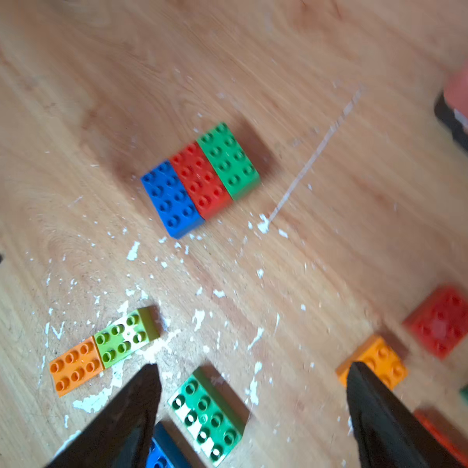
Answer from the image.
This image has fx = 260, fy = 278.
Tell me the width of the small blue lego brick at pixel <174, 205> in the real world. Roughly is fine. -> I'd estimate 3 centimetres.
